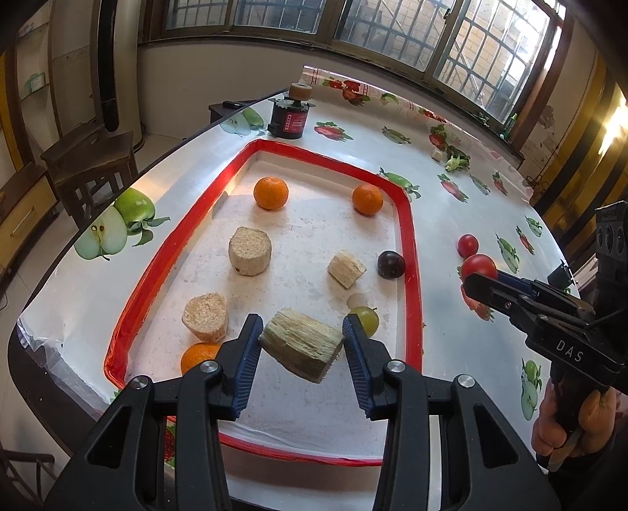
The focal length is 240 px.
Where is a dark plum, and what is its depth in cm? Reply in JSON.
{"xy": [391, 265], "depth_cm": 21.5}
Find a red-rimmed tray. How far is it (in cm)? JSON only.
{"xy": [412, 252], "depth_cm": 22.4}
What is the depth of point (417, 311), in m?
0.18
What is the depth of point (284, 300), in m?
0.19
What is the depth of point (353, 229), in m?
0.26
